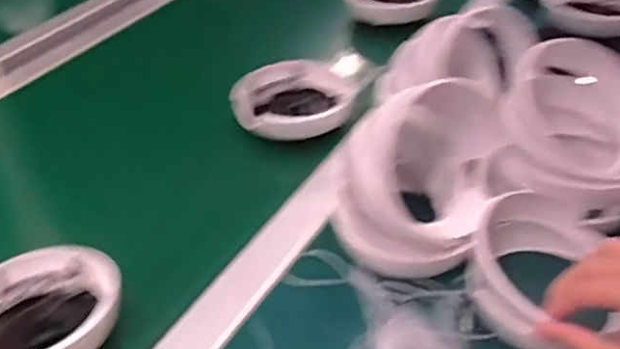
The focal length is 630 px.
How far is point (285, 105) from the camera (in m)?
0.643
